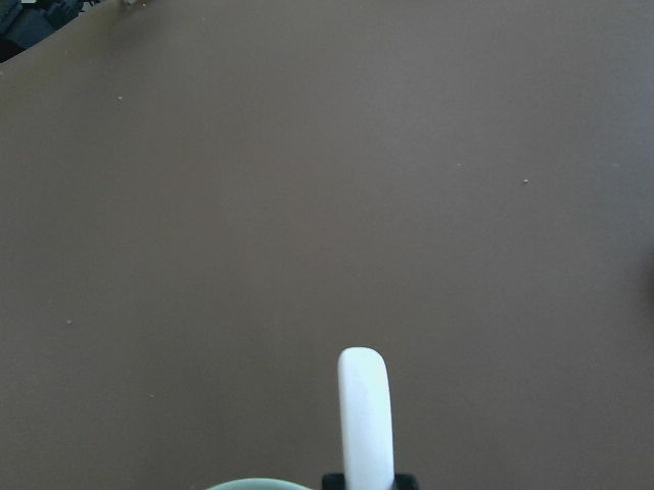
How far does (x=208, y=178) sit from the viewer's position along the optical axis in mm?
367

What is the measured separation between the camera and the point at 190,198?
1.191 ft

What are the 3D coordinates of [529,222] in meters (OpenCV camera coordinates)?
(0.121, -0.013, 0.284)

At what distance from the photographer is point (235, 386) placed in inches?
11.28

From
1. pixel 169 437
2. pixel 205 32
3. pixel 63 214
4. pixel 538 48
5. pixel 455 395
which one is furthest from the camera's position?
pixel 205 32

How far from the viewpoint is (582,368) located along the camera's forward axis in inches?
9.52

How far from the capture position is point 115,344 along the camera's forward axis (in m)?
0.32

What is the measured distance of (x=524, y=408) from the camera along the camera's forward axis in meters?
0.24

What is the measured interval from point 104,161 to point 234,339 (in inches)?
8.48

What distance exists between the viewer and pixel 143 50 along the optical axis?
0.46 m

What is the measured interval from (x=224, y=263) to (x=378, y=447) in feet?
0.67

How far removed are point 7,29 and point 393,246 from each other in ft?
1.73

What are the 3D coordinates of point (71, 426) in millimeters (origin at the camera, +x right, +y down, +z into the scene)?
(-166, 118, 303)

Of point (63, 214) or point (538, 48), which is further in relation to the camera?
point (63, 214)

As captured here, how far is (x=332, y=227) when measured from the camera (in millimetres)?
318

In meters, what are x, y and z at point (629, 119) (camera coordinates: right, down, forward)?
(0.190, -0.078, 0.296)

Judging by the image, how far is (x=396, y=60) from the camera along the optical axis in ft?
1.21

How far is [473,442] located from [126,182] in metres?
0.32

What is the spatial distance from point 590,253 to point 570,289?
0.98 inches

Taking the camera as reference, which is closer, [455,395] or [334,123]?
[455,395]

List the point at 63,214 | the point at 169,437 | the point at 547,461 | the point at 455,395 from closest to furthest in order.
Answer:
the point at 547,461, the point at 455,395, the point at 169,437, the point at 63,214

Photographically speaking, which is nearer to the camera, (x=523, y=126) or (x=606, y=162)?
(x=606, y=162)

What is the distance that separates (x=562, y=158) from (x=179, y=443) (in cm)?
29.2
